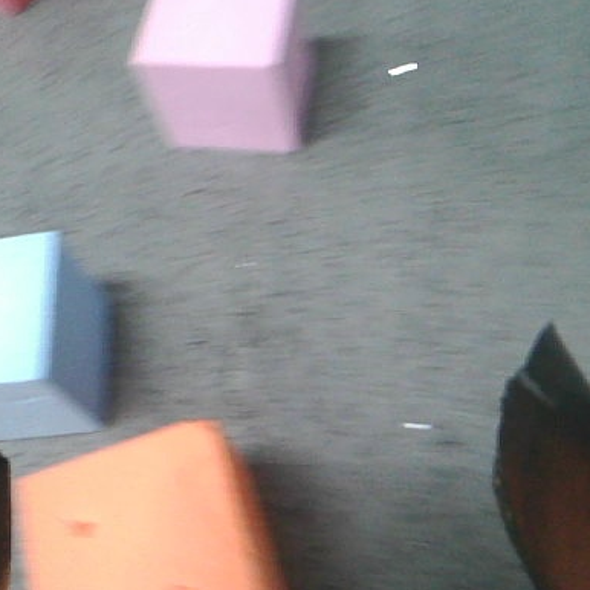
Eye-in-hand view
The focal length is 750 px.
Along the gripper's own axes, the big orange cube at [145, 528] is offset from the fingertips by 28 mm to the left, 86 mm down and 80 mm forward.
